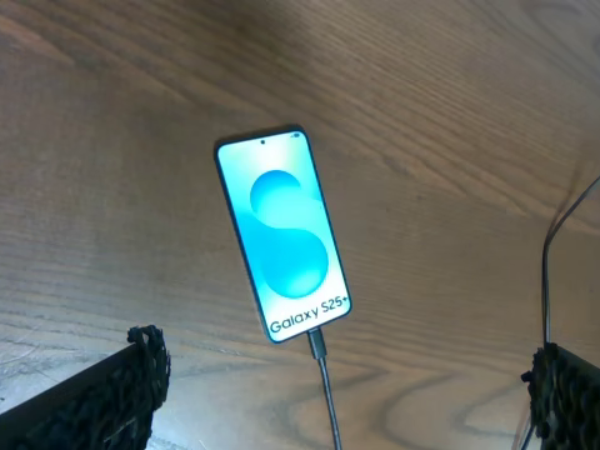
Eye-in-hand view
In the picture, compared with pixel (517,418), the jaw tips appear higher.
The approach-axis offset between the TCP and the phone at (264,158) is 9 inches.
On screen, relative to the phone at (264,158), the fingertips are lower.
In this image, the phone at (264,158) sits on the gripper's left.
